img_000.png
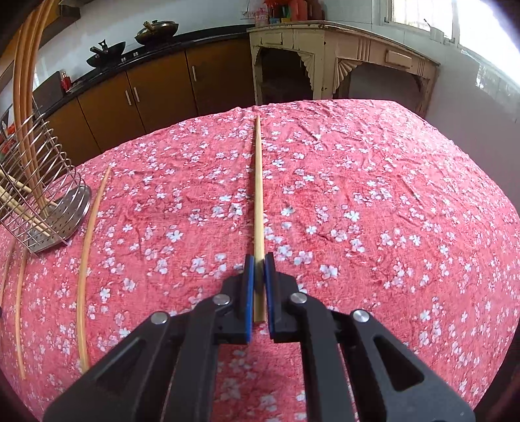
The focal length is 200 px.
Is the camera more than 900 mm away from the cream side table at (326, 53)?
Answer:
No.
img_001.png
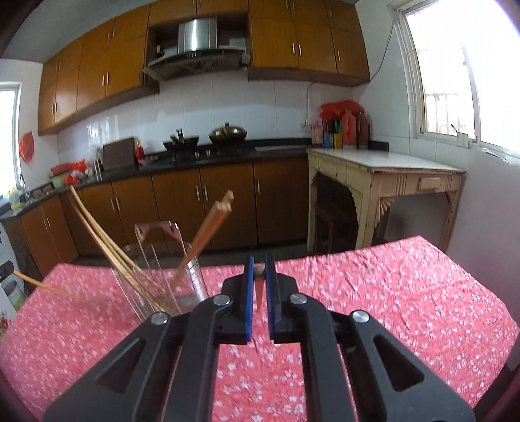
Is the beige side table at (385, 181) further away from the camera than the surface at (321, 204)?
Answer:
No.
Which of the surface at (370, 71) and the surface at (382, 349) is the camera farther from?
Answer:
The surface at (370, 71).
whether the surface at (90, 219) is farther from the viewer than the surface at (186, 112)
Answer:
No.
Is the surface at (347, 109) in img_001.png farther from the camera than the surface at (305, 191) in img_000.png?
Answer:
Yes.
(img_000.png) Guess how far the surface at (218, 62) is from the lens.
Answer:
Approximately 982 mm.
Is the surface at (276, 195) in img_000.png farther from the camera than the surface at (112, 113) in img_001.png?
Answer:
No.
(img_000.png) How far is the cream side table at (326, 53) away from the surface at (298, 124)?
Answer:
Approximately 424 mm.
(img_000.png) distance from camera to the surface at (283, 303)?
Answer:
Approximately 81 mm.
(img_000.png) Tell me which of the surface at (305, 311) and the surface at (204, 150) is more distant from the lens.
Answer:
The surface at (204, 150).
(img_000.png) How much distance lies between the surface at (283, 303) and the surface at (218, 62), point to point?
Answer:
Approximately 1342 mm.
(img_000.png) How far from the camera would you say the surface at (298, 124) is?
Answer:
Approximately 261 mm.
